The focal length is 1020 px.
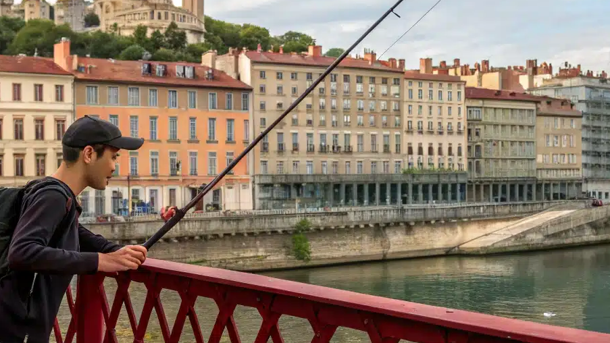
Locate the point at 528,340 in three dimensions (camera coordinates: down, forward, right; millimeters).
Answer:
(301, 1810, 397)

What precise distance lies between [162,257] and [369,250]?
12405 mm

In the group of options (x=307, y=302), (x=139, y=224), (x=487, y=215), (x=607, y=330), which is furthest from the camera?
(x=487, y=215)

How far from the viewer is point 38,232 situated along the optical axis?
2930 millimetres

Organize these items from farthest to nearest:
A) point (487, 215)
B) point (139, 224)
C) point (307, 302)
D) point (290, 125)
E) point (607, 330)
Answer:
point (290, 125) → point (487, 215) → point (139, 224) → point (607, 330) → point (307, 302)

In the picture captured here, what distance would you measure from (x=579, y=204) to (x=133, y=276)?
65.7 metres

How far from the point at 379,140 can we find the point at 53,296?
76940 mm

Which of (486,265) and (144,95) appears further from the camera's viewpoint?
(144,95)

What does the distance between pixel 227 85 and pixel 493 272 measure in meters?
25.9

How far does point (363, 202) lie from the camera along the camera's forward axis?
76.6m

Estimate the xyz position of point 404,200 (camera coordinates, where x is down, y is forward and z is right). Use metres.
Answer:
(2.31, 79.79, 7.79)

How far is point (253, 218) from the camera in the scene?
161 ft

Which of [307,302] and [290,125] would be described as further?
[290,125]

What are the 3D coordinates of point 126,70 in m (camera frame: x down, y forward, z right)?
(-6.17, 62.40, -10.93)

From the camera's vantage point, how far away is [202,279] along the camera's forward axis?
278 centimetres

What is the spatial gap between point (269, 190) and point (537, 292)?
35.0m

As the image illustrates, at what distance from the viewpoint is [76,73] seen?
58806 mm

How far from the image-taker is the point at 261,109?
230ft

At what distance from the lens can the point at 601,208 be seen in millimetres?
62448

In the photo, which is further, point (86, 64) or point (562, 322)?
point (86, 64)

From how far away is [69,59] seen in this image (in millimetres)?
59371

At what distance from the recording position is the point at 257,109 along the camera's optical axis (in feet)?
227

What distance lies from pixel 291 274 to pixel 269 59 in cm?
2589
